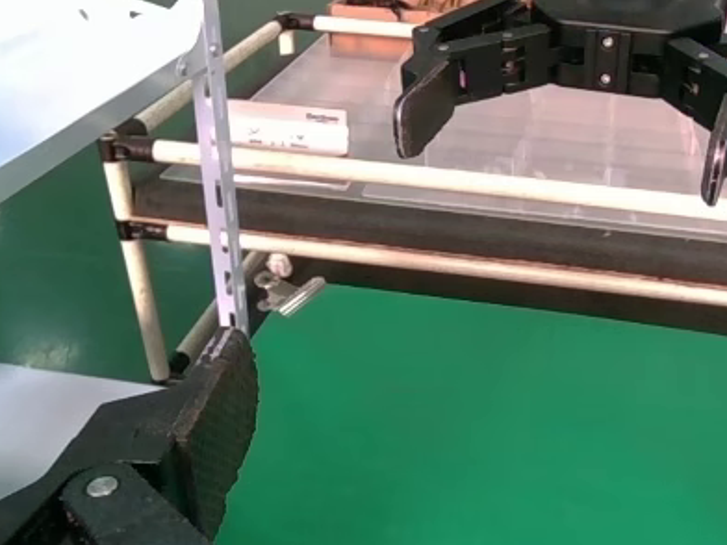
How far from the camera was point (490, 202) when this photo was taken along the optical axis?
1.049m

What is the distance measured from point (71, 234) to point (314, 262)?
1698 mm

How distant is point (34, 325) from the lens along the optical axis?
2.192 metres

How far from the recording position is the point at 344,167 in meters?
1.013

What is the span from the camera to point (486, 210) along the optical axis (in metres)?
1.033

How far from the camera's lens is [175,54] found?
0.604 meters

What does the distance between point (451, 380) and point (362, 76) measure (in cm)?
80.2

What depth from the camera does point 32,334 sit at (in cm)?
216.1

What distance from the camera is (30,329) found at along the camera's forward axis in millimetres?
2182

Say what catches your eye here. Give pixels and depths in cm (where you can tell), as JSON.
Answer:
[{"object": "roller rack", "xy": [540, 210]}, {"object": "green workshop floor", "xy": [58, 260], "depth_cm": 248.1}]

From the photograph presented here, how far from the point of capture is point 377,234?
41.04 inches

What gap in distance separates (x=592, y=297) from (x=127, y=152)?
63.0cm

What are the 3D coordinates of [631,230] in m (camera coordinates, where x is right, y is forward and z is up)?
(0.336, 0.980, 0.053)

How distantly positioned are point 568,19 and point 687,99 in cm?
5.3

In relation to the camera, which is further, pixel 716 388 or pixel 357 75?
pixel 357 75

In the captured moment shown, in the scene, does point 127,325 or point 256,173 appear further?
point 127,325

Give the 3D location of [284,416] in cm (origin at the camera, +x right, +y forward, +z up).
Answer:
(-6.5, 70.2, -12.4)

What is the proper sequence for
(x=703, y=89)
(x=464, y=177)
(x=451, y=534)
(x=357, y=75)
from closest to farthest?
(x=703, y=89) → (x=451, y=534) → (x=464, y=177) → (x=357, y=75)
